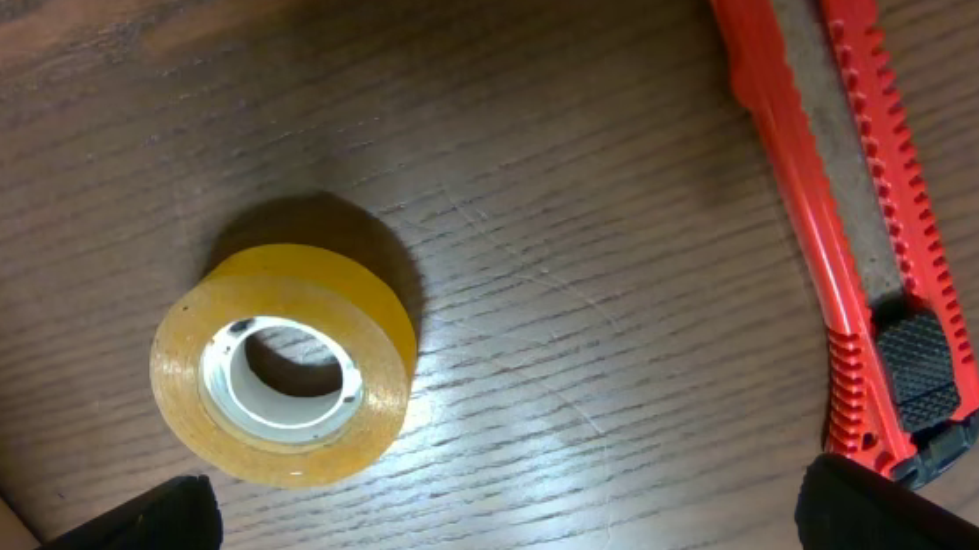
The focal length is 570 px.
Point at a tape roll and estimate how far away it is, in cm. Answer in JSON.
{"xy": [278, 440], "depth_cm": 13.2}
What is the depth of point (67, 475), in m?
0.155
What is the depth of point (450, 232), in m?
0.128
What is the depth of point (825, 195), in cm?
11.6
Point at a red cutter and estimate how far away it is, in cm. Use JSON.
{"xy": [907, 410], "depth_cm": 13.3}
